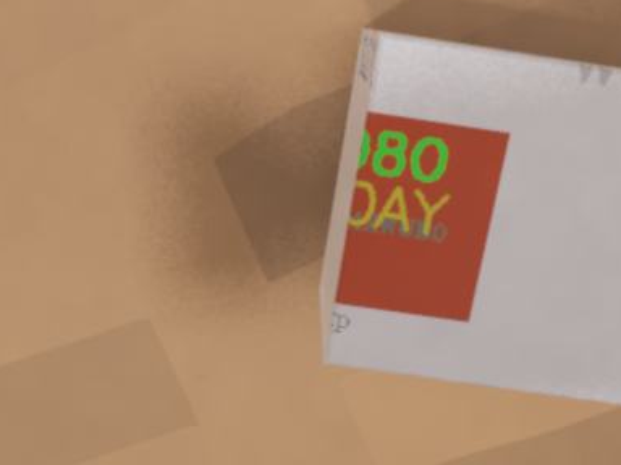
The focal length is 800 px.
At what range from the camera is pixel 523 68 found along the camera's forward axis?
0.160 m

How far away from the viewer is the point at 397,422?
0.780 feet

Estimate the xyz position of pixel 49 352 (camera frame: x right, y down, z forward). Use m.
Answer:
(-0.075, 0.035, 0.231)

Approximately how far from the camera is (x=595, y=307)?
17.3cm

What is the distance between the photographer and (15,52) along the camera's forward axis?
208 millimetres

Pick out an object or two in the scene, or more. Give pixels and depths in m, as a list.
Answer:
- box (571,228): 0.168 m

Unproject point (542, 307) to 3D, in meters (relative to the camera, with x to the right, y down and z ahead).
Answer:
(0.050, 0.016, 0.173)

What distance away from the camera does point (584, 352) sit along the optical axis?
0.176 metres

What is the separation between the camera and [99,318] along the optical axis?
0.749 feet

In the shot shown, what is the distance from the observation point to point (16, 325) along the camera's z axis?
0.750ft

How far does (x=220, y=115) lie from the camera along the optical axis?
213 mm

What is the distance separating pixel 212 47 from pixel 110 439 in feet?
0.389
